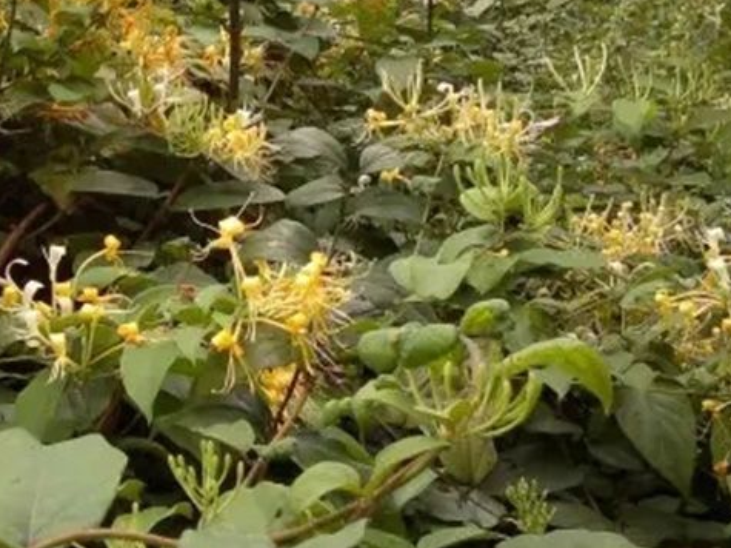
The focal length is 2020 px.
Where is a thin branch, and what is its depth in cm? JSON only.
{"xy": [359, 504], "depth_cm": 92.0}
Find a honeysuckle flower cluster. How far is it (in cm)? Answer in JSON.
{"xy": [453, 119], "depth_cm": 144.8}
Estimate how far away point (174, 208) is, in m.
1.43
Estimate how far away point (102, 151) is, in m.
1.43
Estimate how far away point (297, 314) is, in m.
1.07
